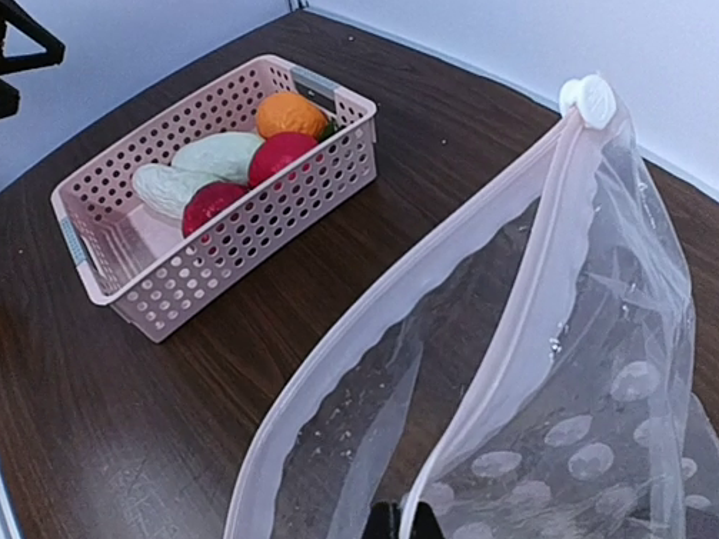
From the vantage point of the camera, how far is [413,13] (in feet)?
2.10

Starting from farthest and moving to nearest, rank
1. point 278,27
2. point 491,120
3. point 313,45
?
point 278,27
point 313,45
point 491,120

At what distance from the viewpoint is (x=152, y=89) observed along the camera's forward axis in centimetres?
71.9

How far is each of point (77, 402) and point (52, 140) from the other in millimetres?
526

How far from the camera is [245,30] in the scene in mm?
833

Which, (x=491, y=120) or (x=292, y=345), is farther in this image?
(x=491, y=120)

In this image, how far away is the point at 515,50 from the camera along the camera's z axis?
1.767 feet

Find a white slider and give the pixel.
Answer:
[589,97]

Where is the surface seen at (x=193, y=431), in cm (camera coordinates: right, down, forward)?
(-13.2, 12.6, 35.2)

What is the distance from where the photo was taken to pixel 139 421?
364mm

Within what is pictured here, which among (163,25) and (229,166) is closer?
(229,166)

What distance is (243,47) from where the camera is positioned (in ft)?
2.45

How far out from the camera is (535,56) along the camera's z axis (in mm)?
518

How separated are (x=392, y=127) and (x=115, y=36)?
52.3cm

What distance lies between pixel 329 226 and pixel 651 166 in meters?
0.34

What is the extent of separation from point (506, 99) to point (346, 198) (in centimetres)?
24.3

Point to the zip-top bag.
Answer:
[625,398]

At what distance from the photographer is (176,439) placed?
350 mm

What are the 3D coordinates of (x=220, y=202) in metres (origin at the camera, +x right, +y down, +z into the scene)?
(-0.118, -0.056, 0.399)
